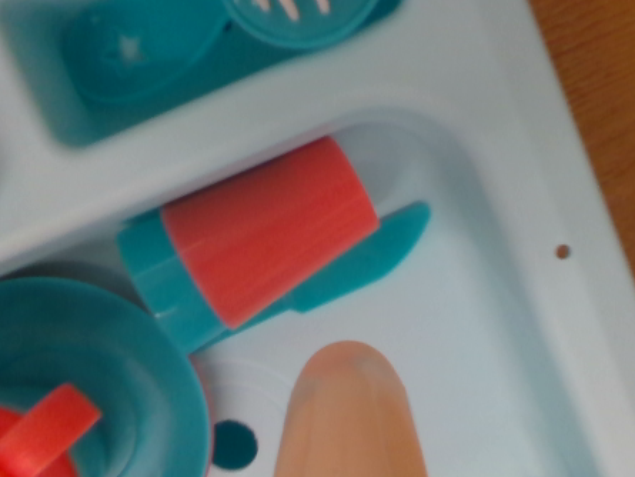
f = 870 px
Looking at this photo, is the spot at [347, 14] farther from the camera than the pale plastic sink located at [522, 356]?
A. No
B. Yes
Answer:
A.
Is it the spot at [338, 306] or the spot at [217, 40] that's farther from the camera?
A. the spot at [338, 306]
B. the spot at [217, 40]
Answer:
A.
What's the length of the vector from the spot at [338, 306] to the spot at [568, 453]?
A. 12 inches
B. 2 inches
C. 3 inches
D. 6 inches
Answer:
C.
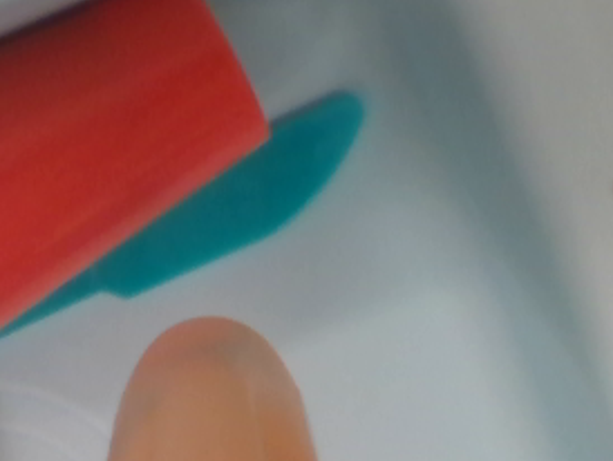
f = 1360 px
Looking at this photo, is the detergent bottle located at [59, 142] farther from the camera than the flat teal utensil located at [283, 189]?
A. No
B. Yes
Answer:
A.
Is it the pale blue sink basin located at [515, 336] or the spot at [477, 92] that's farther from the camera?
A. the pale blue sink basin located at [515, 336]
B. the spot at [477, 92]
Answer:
A.
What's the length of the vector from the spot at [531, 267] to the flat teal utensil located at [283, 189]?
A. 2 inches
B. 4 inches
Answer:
A.
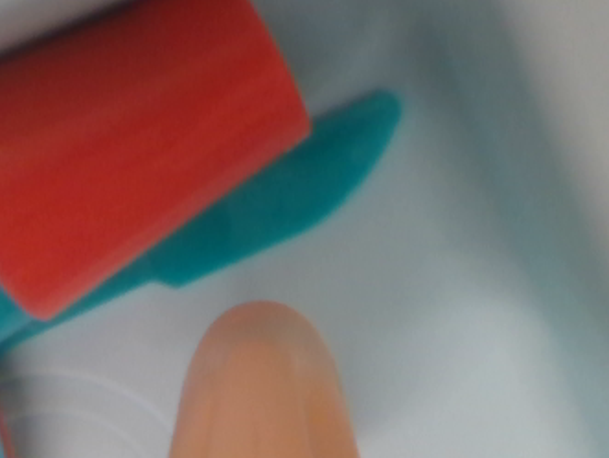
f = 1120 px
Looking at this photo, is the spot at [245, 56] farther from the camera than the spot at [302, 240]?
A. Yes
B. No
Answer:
B.
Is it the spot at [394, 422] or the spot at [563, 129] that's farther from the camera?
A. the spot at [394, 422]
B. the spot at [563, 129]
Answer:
A.
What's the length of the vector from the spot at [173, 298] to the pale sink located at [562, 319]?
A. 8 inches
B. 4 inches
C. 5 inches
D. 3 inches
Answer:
D.
